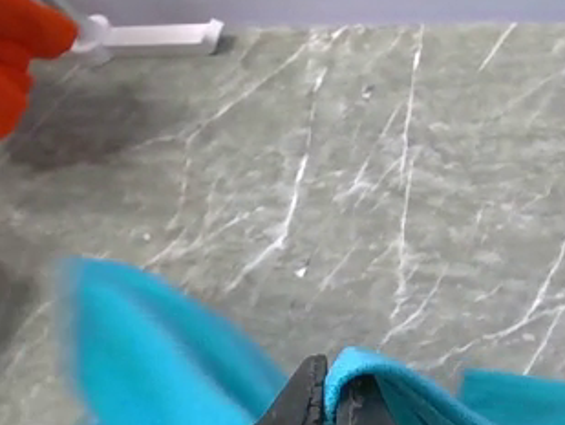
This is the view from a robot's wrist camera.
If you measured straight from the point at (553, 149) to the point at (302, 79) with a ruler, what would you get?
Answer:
273 millimeters.
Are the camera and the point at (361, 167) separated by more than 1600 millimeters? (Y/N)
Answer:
N.
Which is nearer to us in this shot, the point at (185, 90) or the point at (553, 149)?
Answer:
The point at (553, 149).
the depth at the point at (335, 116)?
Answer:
703 millimeters.
